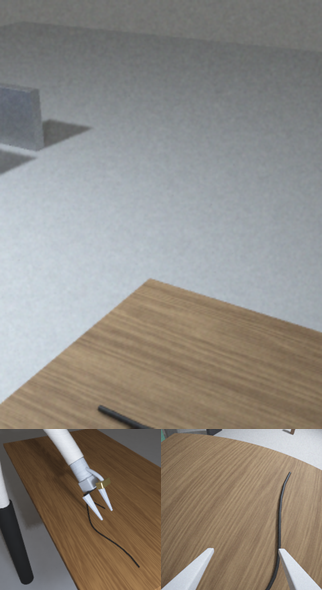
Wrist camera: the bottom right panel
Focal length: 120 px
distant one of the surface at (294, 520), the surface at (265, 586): the surface at (294, 520)
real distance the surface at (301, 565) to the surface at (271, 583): 0.06 m
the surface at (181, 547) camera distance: 0.19 m
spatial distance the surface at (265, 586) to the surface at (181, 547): 0.15 m
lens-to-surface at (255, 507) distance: 0.22 m
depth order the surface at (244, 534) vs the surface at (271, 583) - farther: the surface at (244, 534)
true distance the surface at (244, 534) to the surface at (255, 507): 0.06 m
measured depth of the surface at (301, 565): 0.16 m
